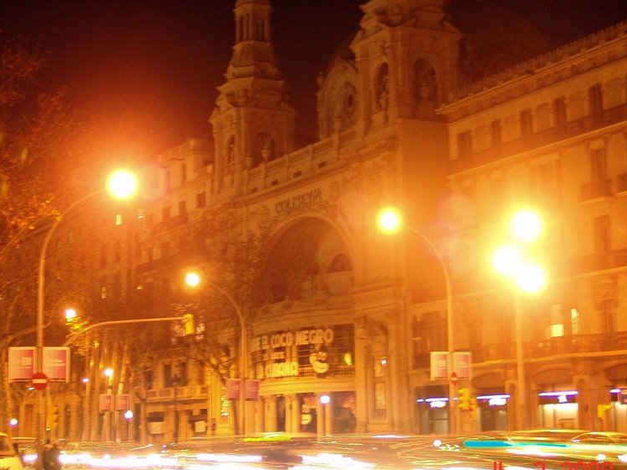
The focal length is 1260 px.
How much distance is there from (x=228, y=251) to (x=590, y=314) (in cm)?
2640

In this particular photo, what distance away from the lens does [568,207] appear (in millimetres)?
58135

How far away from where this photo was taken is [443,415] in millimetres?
67700

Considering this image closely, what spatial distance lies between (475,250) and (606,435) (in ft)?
114

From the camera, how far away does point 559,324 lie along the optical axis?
5880 cm

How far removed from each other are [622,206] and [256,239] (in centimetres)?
2873

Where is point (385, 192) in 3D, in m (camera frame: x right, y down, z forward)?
(4.03, -2.39, 70.47)

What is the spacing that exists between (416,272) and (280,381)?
14.3 m

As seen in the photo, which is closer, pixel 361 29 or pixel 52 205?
pixel 52 205

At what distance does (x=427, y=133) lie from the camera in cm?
7080

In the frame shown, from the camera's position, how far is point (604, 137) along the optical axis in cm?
5605

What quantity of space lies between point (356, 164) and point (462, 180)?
29.3ft

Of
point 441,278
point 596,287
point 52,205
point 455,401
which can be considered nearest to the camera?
point 52,205

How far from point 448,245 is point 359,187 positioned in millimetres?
8527

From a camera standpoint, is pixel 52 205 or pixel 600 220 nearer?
pixel 52 205

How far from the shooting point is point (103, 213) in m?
49.2

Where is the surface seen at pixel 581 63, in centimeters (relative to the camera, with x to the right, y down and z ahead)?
(1213, -777, 5739)

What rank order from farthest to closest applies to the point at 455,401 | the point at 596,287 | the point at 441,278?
the point at 441,278 > the point at 596,287 > the point at 455,401

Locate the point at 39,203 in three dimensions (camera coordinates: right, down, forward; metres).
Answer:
(-7.89, -0.92, 36.16)

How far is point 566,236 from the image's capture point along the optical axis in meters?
58.2

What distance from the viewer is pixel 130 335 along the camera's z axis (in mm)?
77415

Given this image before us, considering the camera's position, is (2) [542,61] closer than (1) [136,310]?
Yes

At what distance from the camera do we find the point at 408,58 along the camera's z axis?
70.6m
